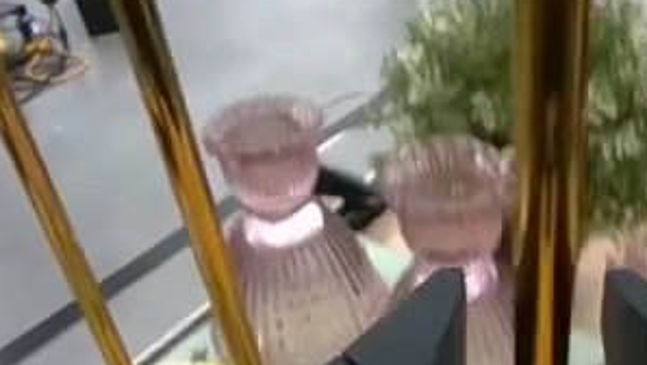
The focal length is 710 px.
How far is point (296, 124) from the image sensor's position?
0.837 ft

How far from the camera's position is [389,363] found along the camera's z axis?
7.3 cm

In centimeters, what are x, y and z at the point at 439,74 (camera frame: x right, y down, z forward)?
(6.4, -5.9, 38.1)

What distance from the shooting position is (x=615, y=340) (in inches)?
3.64

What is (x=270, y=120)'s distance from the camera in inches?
10.14

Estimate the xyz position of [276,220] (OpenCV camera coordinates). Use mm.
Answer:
(-15, 14, 263)

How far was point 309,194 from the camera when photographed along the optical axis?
26.4 centimetres

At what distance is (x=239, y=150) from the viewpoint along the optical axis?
244mm

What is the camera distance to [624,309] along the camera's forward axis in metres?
0.09

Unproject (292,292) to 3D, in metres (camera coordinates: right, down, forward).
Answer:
(-0.010, 0.040, 0.264)

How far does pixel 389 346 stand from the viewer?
78 mm

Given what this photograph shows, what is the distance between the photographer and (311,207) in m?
0.27
